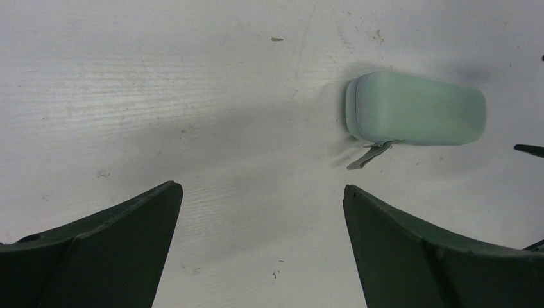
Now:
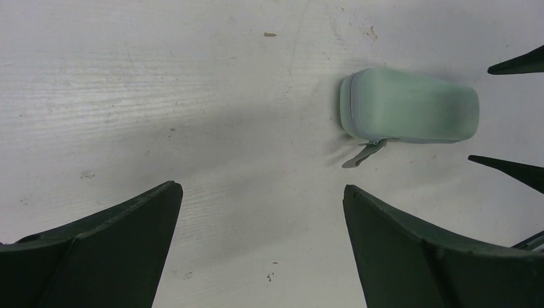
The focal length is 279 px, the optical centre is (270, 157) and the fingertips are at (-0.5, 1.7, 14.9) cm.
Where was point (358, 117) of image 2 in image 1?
[363, 119]
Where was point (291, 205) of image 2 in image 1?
[297, 204]
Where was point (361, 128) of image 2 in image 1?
[366, 131]
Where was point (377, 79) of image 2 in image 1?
[382, 82]
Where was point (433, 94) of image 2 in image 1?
[439, 96]
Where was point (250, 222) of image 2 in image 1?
[257, 221]
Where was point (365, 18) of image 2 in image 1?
[372, 22]
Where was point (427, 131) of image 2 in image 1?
[432, 134]
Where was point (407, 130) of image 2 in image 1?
[412, 133]
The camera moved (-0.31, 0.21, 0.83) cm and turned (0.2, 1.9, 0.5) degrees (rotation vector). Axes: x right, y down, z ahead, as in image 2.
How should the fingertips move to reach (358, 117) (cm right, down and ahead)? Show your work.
Same point in image 1: (363, 119)
Lens distortion: small
Corrected for the turn = (363, 119) rotated by (-0.2, -1.9, -0.5) degrees = (352, 120)
Shift in x = 352 - 358 = -6 px, too small to triangulate
Estimated depth: about 26.3 cm
Right of the camera = (x - centre x) * depth / focal length = (358 - 270) * 26.3 / 279 = 8.3 cm
Down from the camera = (y - centre y) * depth / focal length = (117 - 157) * 26.3 / 279 = -3.8 cm
Offset = (right, down, depth) - fingertips = (8.3, -3.8, 26.3) - (-0.5, 1.7, 14.9) = (8.8, -5.5, 11.4) cm
Would the fingertips close on that exact spot? no
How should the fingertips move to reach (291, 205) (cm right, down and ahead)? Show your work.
Same point in image 1: (297, 204)
Lens distortion: small
Corrected for the turn = (297, 204) rotated by (-0.2, -1.9, -0.5) degrees = (288, 205)
Shift in x = 288 - 291 = -3 px, too small to triangulate
Estimated depth: about 28.8 cm
Right of the camera = (x - centre x) * depth / focal length = (291 - 270) * 28.8 / 279 = 2.2 cm
Down from the camera = (y - centre y) * depth / focal length = (205 - 157) * 28.8 / 279 = 5.0 cm
Offset = (right, down, depth) - fingertips = (2.2, 5.0, 28.8) - (-0.5, 1.7, 14.9) = (2.7, 3.3, 13.9) cm
Would the fingertips close on that exact spot? no
